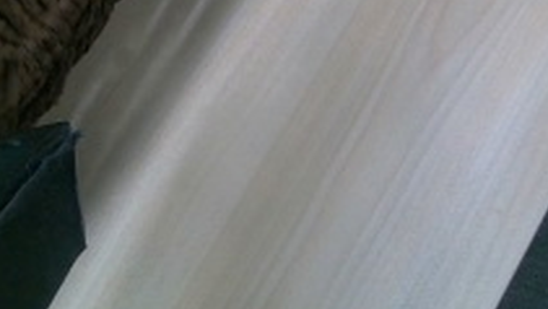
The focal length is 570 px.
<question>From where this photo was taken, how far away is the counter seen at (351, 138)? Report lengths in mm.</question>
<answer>209 mm</answer>
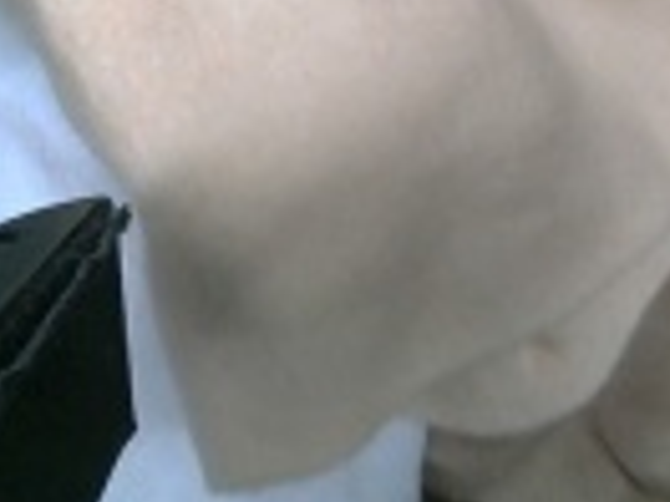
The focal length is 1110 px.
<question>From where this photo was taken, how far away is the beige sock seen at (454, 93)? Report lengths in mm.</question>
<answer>118 mm</answer>
